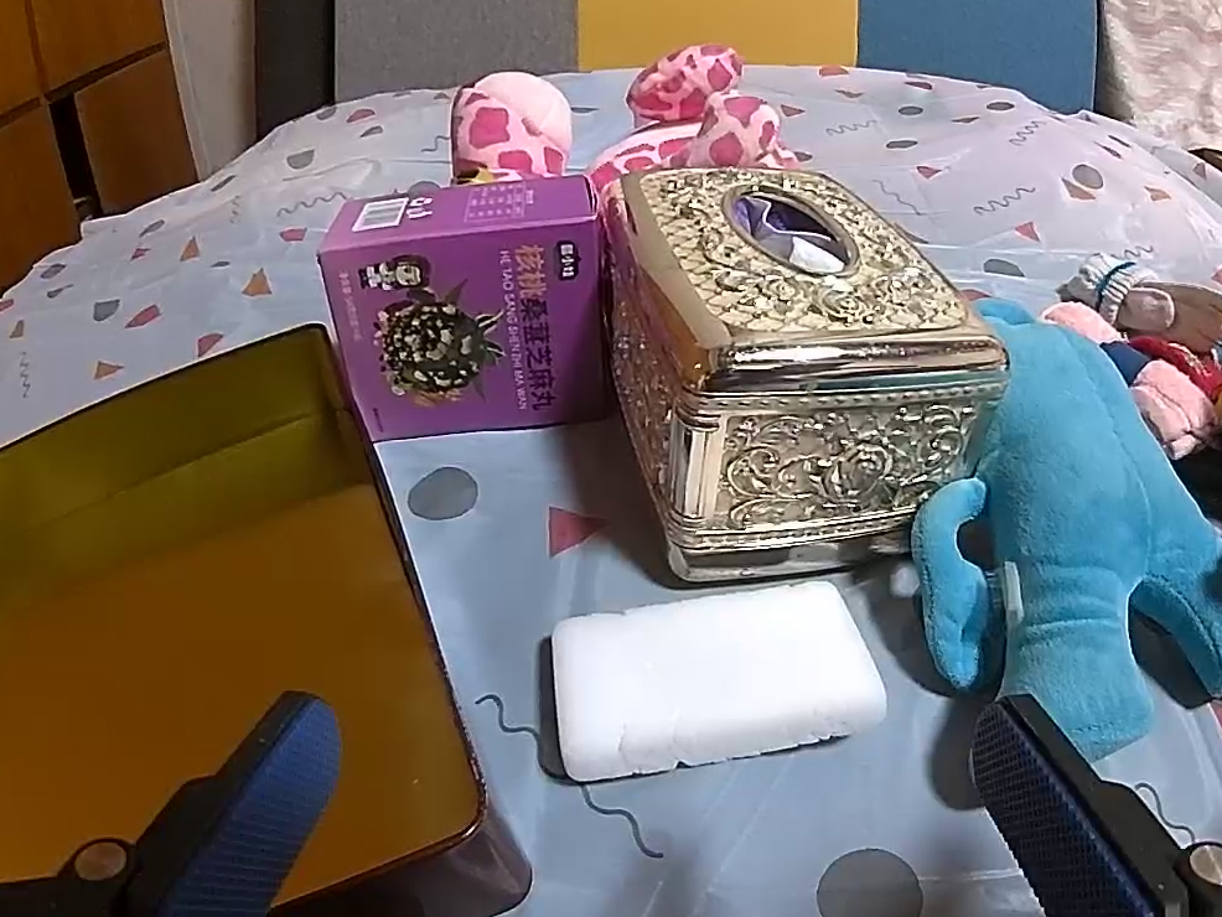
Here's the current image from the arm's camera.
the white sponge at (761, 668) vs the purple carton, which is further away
purple carton

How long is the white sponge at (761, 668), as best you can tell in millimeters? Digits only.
96

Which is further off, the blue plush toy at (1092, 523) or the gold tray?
gold tray

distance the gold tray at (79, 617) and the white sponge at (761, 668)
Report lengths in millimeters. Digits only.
286

